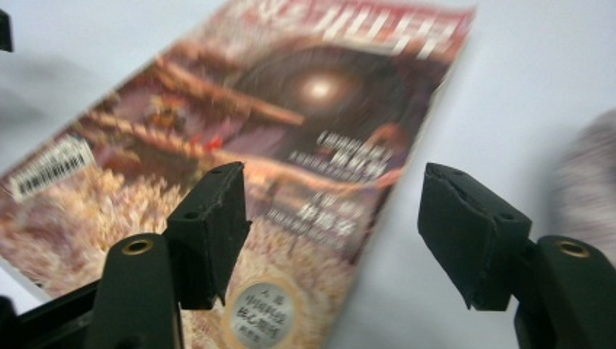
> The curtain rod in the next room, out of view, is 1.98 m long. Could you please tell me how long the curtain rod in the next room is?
The curtain rod in the next room is 1.98 m long.
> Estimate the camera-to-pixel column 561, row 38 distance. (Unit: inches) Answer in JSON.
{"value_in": 8.5}
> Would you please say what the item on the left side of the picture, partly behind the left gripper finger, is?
It is a magazine with a colourful printed front.
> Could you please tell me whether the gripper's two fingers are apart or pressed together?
The two fingers are apart, with a gap between them.
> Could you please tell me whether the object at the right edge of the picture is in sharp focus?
No, the object at the right edge looks blurry.
